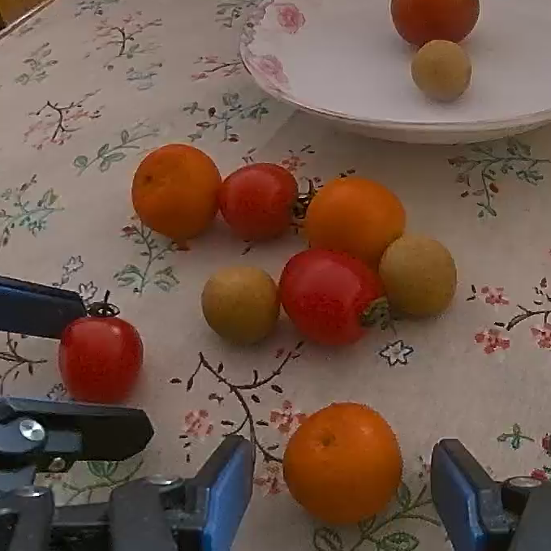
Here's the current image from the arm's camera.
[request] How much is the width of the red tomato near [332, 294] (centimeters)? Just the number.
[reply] 2.9
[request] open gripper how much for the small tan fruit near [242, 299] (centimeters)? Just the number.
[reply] 2.6
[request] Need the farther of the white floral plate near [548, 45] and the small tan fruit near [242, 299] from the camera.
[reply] white floral plate
